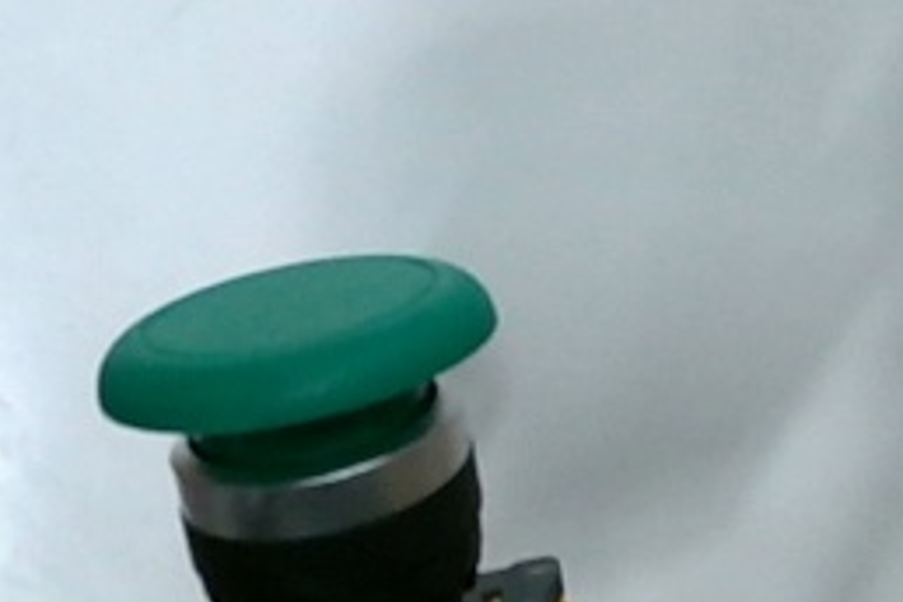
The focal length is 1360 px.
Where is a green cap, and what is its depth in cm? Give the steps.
Pixel: (302, 365)
Opposite edges: (115, 415), (495, 320)
Apparent size = sqrt((495 - 115)^2 + (415 - 320)^2) = 392 px
Actual size: about 3.9 cm
Distance from the camera = focal length * actual size / apparent size = 1360 * 3.9 / 392 = 13.5 cm
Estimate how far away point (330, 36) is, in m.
0.19
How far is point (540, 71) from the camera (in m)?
0.19
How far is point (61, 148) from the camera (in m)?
0.19
